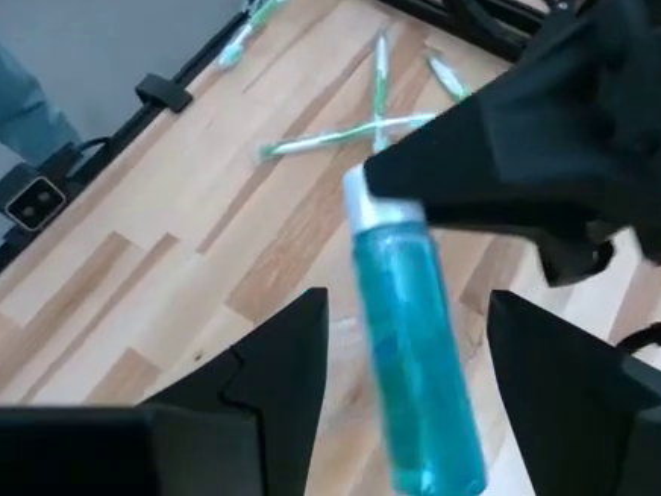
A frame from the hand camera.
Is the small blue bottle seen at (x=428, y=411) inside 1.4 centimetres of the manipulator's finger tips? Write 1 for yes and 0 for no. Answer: 0
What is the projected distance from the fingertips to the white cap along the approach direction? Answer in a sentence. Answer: Along the gripper's pointing direction, the white cap lies ahead of the fingertips by 3.3 centimetres.
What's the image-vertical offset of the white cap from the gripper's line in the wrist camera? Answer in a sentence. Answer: The up/down move of the end effector in its own frame that lines it up with the white cap is 1.1 centimetres up.
